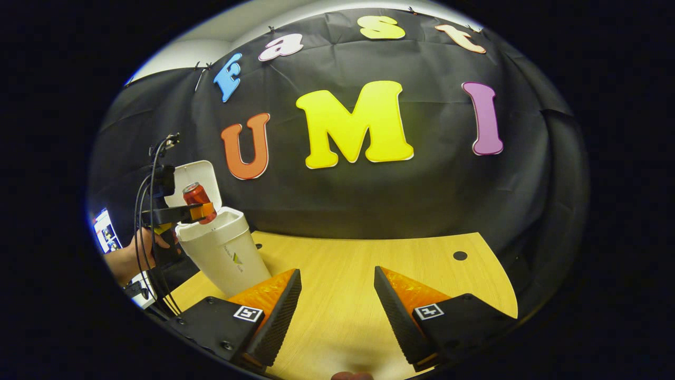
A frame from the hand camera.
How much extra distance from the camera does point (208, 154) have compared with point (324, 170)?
Point (208, 154) sits 14.6 cm further back.
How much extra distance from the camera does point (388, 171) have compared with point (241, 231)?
Point (388, 171) sits 15.1 cm further back.
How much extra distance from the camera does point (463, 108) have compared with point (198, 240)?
Point (463, 108) sits 10.1 cm further back.
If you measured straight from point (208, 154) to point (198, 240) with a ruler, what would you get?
Roughly 73.8 cm in a straight line.
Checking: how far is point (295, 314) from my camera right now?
The camera is 33.4 cm from point (295, 314).
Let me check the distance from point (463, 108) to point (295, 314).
About 86.2 cm, straight-line.
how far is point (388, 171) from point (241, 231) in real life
Somewhere around 47.3 cm.
